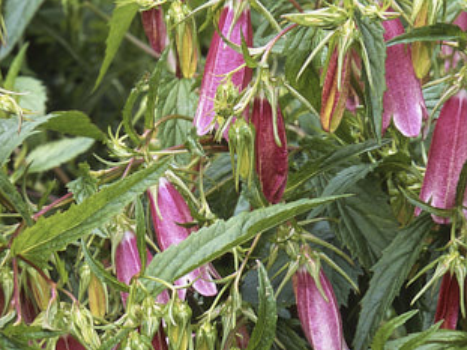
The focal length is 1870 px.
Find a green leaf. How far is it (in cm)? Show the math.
Position in the image: (221, 239)
Endpoints: (143, 275), (329, 199)
Apparent span = √((329 − 143)² + (275 − 199)²) = 201 px
Real span ≈ 7.0 cm
Depth = focal length × real span ÷ apparent span = 1870 × 7.0 ÷ 201 = 65.1 cm
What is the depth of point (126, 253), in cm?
70.1
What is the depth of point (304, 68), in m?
0.690
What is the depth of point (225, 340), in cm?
67.5
